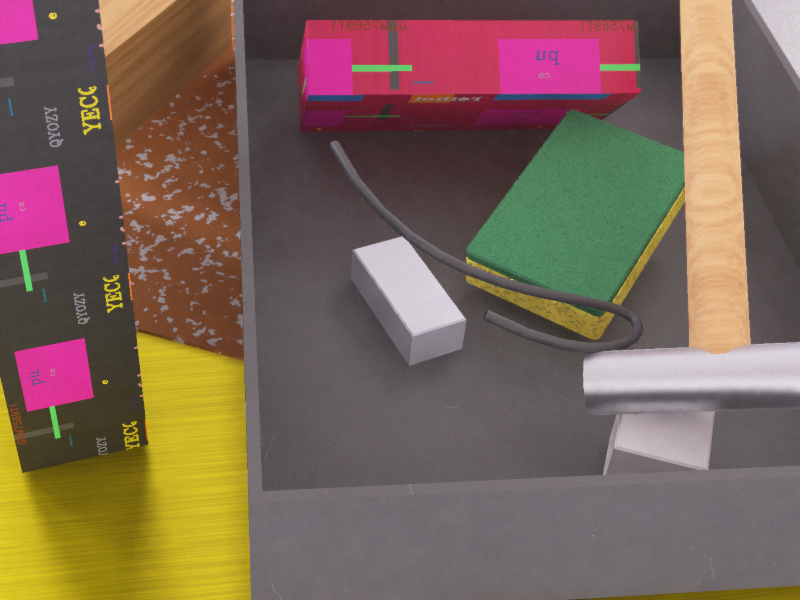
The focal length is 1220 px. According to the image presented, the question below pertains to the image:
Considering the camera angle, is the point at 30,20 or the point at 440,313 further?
the point at 440,313

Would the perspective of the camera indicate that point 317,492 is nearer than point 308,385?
Yes

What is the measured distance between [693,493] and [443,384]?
152mm

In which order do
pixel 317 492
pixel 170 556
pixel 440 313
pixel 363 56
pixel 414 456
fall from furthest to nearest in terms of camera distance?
1. pixel 363 56
2. pixel 440 313
3. pixel 414 456
4. pixel 170 556
5. pixel 317 492

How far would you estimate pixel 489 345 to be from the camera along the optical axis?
0.593m

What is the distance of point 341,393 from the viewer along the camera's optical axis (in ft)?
1.848

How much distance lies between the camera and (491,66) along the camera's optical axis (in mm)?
628

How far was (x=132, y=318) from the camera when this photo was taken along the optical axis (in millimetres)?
482

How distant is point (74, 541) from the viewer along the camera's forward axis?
50.1 cm

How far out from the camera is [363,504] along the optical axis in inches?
17.12

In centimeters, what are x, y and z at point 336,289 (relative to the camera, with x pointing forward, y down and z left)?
(61.4, -0.5, 3.2)

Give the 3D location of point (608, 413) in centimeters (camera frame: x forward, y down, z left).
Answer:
(51.3, 4.8, -8.8)

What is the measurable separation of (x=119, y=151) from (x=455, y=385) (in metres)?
0.251

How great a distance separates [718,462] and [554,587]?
0.111 meters

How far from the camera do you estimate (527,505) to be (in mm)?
447

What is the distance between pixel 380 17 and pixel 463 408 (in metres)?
0.295

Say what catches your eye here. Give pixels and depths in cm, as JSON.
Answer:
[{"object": "box", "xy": [463, 73], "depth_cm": 62.6}]

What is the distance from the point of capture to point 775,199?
0.676m
